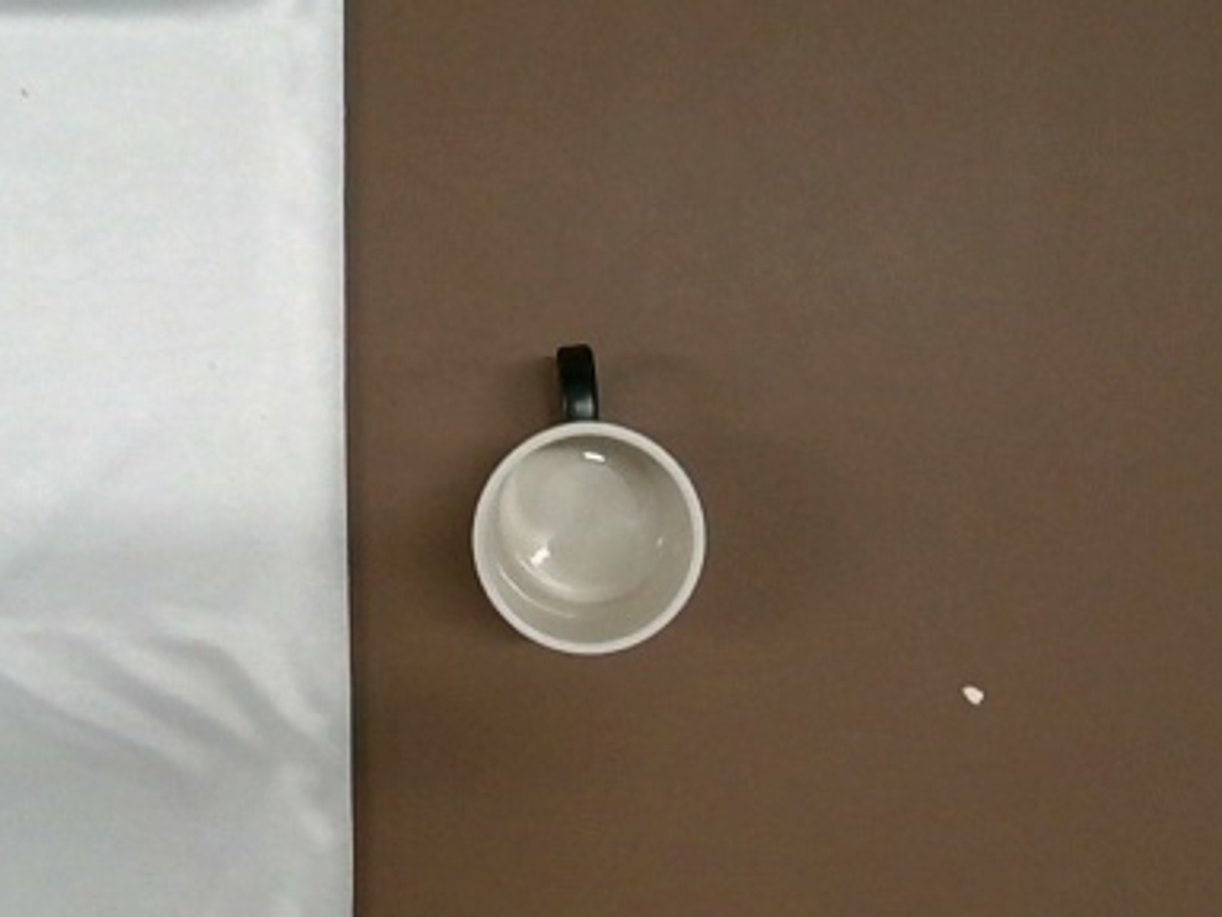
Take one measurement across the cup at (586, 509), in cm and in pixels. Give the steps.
Actual size ≈ 10.4 cm
Opposite edges: (501, 462), (699, 571)
Apparent size = √((699 − 501)² + (571 − 462)²) = 226 px
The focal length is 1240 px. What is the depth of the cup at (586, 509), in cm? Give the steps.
Depth = focal length × actual size ÷ apparent size = 1240 × 10.4 ÷ 226 = 57.1 cm
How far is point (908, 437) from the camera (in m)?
0.57
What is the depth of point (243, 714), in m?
0.60
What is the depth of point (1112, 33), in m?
0.55
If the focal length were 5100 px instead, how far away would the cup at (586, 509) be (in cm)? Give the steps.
Depth = focal length × actual size ÷ apparent size = 5100 × 10.4 ÷ 226 = 234.7 cm
